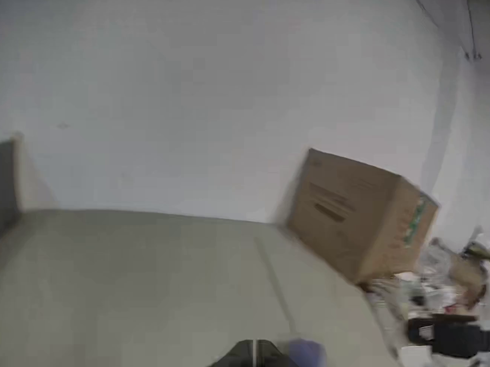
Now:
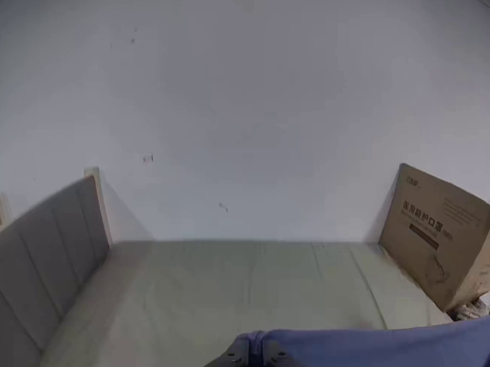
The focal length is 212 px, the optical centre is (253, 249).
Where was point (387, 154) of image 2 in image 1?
[294, 138]
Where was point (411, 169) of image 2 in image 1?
[318, 153]
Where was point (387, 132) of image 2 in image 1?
[296, 117]
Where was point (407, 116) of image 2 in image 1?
[319, 105]
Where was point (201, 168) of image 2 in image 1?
[110, 137]
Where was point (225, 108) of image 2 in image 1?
[140, 83]
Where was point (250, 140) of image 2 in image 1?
[157, 113]
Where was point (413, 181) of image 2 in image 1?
[317, 163]
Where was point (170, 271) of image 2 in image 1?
[66, 232]
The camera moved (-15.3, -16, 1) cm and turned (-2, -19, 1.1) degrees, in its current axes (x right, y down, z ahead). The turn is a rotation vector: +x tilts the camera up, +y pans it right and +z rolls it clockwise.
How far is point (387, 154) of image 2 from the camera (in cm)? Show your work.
In image 1: (294, 138)
Lens distortion: too large to triangulate
Depth ~ 87.0 cm
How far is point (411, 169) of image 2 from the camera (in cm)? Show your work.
In image 1: (318, 153)
Lens distortion: too large to triangulate
Depth ~ 85.7 cm
